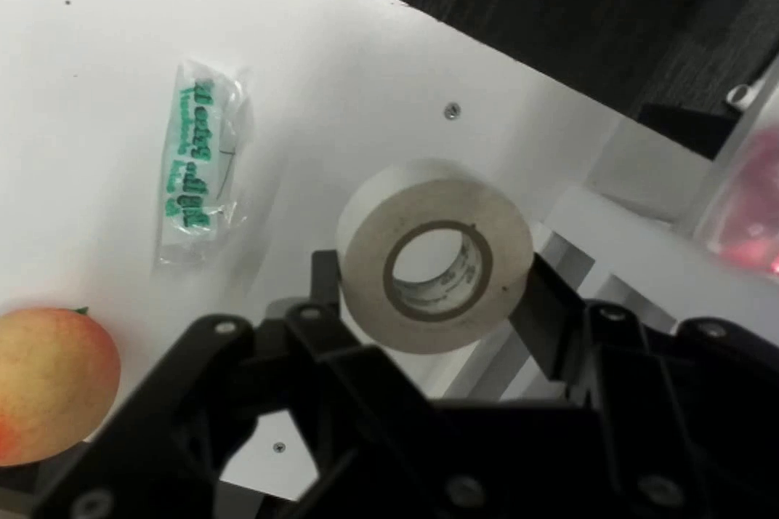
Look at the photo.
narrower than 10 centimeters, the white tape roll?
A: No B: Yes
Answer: B
